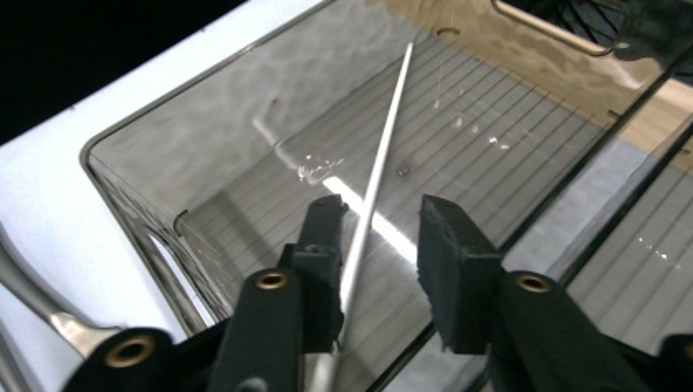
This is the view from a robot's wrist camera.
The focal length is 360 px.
what is distance of the spot at pixel (374, 50) to the camera
[a] 16.2 inches
[b] 26.6 inches
[c] 9.8 inches
[d] 43.8 inches
[c] 9.8 inches
In three-dimensional space, how far apart are the spot at pixel (248, 207) and the spot at pixel (248, 181)?
0.8 inches.
Estimate how far from the lens the spot at pixel (52, 333) is.
[a] 53.4 inches
[b] 28.1 inches
[c] 14.8 inches
[d] 7.8 inches
[d] 7.8 inches
Given the spot at pixel (80, 83) and the spot at pixel (248, 207), return the one farther from the camera.
[a] the spot at pixel (80, 83)
[b] the spot at pixel (248, 207)
[a] the spot at pixel (80, 83)
How far into the scene is the spot at pixel (248, 181), counting from the camera?
[a] 90.9 inches
[b] 42.3 inches
[c] 19.6 inches
[d] 9.1 inches
[d] 9.1 inches
Between the spot at pixel (80, 83) and the spot at pixel (70, 232), what's the distance?
[a] 5.9 inches
[b] 2.9 inches
[a] 5.9 inches
What's the z-distance of the spot at pixel (70, 232) from the camera?
[a] 4.6 inches
[b] 9.0 inches
[b] 9.0 inches
